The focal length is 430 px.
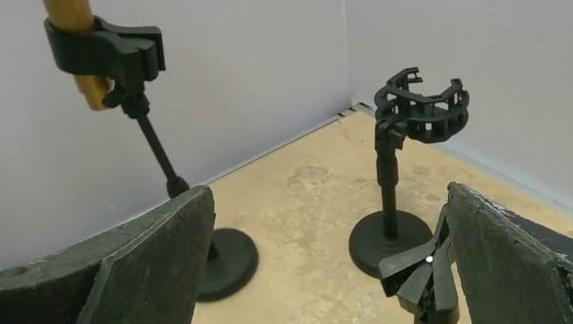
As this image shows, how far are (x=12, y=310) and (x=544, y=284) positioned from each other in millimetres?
89

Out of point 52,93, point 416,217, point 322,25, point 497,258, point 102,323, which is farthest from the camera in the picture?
point 322,25

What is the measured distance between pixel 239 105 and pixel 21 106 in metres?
0.319

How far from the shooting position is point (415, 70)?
0.480m

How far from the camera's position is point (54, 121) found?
62.6 centimetres

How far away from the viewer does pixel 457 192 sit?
0.438 feet

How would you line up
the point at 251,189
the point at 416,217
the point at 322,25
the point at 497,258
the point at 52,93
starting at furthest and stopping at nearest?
the point at 322,25 > the point at 251,189 > the point at 52,93 > the point at 416,217 > the point at 497,258

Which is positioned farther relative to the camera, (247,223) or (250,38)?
(250,38)

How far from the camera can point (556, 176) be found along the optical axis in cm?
55.0

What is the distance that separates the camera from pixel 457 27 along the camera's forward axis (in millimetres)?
589

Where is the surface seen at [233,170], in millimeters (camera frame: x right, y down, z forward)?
(-93, 14, 780)

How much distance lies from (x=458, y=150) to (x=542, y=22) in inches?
9.90

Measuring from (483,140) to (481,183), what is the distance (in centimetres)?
7.7

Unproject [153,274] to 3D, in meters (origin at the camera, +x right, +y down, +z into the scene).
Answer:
(-0.031, 0.026, 0.105)

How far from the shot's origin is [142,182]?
73.5 cm

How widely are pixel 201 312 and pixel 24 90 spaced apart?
374mm

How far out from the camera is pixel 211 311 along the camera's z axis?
0.522 m

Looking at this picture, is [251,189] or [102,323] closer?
[102,323]

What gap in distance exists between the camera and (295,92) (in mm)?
818

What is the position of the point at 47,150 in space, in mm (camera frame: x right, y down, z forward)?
(-338, -17, 638)

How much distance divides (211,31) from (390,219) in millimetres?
409

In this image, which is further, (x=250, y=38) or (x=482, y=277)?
(x=250, y=38)

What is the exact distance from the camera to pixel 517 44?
1.701 ft
